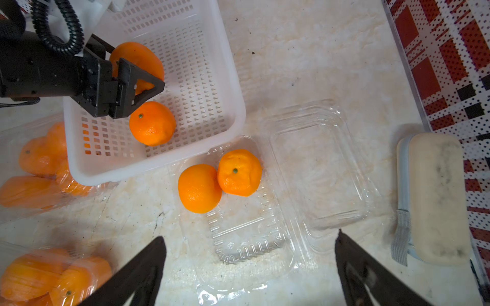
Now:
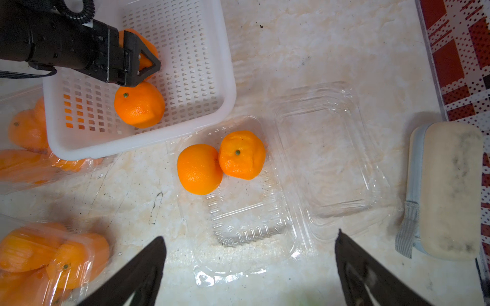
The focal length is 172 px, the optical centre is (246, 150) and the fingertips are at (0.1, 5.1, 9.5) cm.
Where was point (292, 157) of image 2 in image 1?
[287, 172]
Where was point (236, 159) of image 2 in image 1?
[234, 177]
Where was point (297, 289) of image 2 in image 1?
[299, 303]
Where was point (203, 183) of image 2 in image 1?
[203, 202]
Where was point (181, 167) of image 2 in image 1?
[181, 187]
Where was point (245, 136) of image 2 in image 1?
[242, 154]
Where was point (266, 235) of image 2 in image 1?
[266, 250]
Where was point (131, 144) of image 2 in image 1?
[144, 168]
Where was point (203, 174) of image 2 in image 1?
[203, 193]
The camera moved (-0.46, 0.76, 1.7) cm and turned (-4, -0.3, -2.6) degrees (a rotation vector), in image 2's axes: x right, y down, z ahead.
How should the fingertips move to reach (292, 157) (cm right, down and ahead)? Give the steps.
Same point in image 1: (287, 172)
Lens distortion: small
With the camera's turn undone = (287, 172) rotated by (4, 0.3, 2.6) degrees = (287, 162)
Disparity in x = 287 - 292 = -5 px, too small to triangulate
Estimated depth ≈ 30.6 cm
Right of the camera = (x - centre x) × depth / focal length = (292 - 246) × 30.6 / 172 = 8.2 cm
Down from the camera = (y - centre y) × depth / focal length = (157 - 150) × 30.6 / 172 = 1.2 cm
From the fingertips = (right, down, depth) - fingertips = (8.2, 1.2, 30.6) - (0.1, 5.1, 9.5) = (8.1, -3.9, 21.1) cm
Between the fingers? no
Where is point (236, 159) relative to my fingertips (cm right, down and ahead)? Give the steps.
Same point in image 1: (234, 177)
Lens distortion: small
With the camera's turn undone = (234, 177) rotated by (4, 0.3, 2.6) degrees = (234, 164)
Disparity in y = 164 - 159 = 5 px, too small to triangulate
Estimated depth ≈ 26.0 cm
Right of the camera = (x - centre x) × depth / focal length = (236 - 246) × 26.0 / 172 = -1.5 cm
Down from the camera = (y - centre y) × depth / focal length = (159 - 150) × 26.0 / 172 = 1.4 cm
From the fingertips = (right, down, depth) - fingertips = (-1.5, 1.4, 26.0) - (0.1, 5.1, 9.5) = (-1.6, -3.7, 16.5) cm
Between the fingers? no
